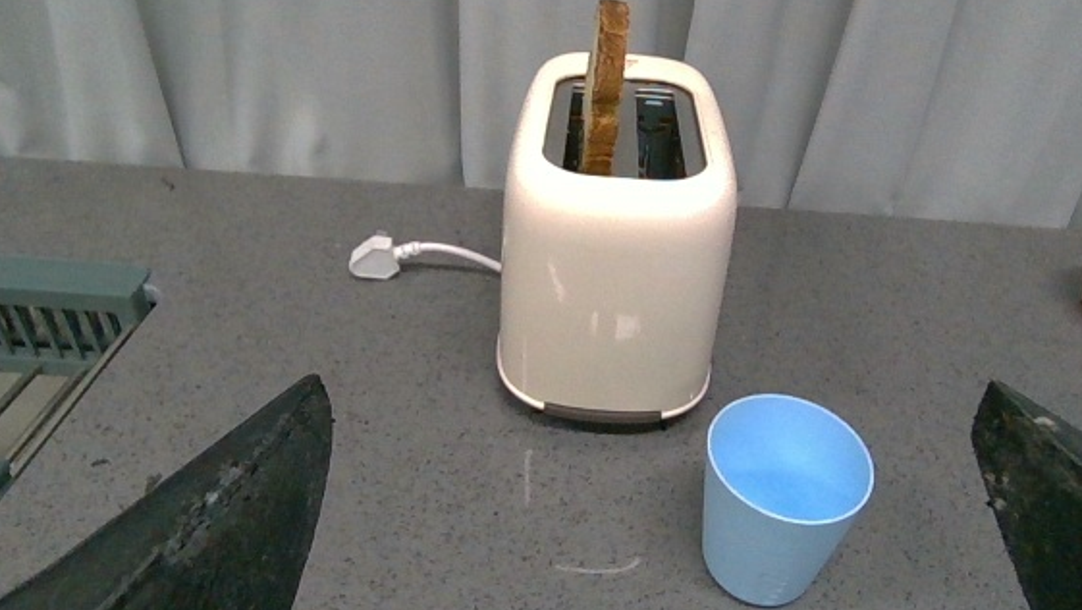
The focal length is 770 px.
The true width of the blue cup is 7.2 centimeters.
